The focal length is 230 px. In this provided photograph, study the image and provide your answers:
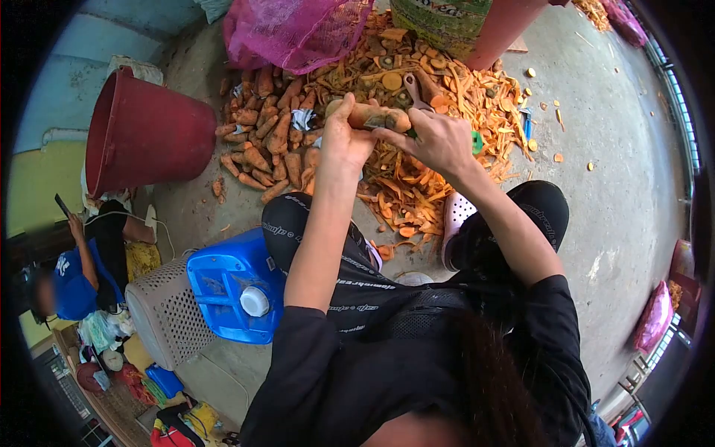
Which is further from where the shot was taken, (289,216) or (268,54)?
(268,54)

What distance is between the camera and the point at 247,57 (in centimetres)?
56.4

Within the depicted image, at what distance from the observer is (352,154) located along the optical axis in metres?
0.264

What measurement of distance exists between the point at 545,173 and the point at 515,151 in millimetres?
148

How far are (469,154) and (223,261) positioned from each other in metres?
0.532

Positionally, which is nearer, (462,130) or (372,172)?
(462,130)

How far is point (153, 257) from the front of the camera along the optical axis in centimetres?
90.5

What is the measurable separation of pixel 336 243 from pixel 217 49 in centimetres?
120.7

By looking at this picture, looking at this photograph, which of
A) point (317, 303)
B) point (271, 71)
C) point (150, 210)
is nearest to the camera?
point (317, 303)

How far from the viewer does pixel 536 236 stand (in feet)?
0.787

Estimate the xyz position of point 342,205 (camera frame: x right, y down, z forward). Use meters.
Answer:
(-0.020, -0.023, 0.280)

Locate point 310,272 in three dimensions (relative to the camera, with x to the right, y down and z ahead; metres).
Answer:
(-0.064, 0.063, 0.294)

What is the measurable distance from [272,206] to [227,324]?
1.287ft

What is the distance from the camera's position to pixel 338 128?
0.859 ft

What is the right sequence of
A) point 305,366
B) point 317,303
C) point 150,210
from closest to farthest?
1. point 305,366
2. point 317,303
3. point 150,210

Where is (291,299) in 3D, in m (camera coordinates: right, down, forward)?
(-0.096, 0.106, 0.302)

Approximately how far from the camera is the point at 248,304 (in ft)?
1.485

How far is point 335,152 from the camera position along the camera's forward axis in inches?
10.39

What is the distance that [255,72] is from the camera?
615 millimetres

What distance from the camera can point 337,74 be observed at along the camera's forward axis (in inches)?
22.68

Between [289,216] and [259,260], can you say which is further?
[259,260]

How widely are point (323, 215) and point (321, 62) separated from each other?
50.4 cm

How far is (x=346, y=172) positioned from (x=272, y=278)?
34.9 centimetres
